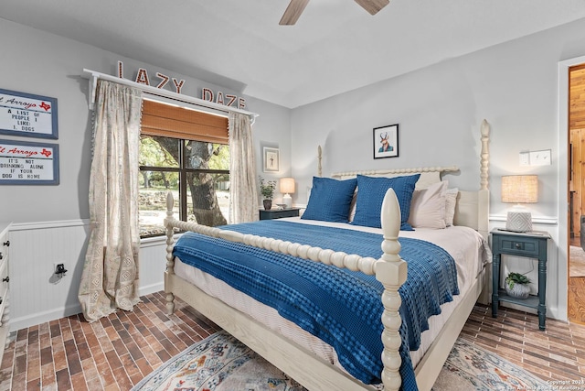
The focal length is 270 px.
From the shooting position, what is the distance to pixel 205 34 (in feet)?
9.09

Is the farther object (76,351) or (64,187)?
(64,187)

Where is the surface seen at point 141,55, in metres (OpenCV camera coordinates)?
(-1.58, -1.46, 2.84)

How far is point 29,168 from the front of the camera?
2.32 m

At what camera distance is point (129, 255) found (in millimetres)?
2727

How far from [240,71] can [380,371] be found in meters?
3.42

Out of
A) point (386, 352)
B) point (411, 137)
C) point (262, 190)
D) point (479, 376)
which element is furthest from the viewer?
point (262, 190)

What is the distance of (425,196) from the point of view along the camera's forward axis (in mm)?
2547

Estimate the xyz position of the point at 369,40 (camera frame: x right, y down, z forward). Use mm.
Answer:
(831, -1662, 2914)

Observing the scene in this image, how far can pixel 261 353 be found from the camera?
1537 mm

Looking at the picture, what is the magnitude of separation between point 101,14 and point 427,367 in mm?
3418

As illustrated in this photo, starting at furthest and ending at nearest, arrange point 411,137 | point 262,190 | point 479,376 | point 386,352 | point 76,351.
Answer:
1. point 262,190
2. point 411,137
3. point 76,351
4. point 479,376
5. point 386,352

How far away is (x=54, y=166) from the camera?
243 centimetres

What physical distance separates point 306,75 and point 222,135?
1410mm

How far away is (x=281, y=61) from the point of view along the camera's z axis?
342cm

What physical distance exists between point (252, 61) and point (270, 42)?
354 millimetres

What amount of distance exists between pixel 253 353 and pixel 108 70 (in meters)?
2.94

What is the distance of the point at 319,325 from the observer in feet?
3.89

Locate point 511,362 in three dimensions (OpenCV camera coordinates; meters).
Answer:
(1.42, 1.08, 1.76)

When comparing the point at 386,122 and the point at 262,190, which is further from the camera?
the point at 262,190

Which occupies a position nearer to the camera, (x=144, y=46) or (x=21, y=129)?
(x=21, y=129)

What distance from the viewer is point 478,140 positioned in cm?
274

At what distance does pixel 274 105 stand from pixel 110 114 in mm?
2376
